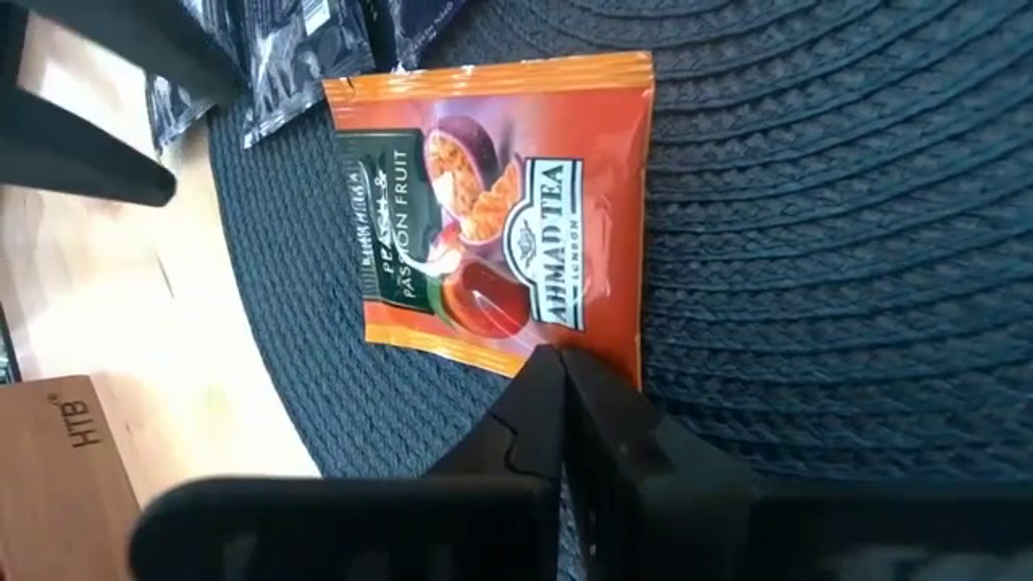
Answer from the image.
Output the position of the printed logo relative to the camera: x, y, z in inches, axes x right, y up, z backward.
Answer:
(0.3, 0.4, -3.8)
Tell me the x, y and z of the orange tea sachet as seen from the camera, in inches, with x right, y up, z backward.
Answer:
(-0.2, 0.6, -4.1)
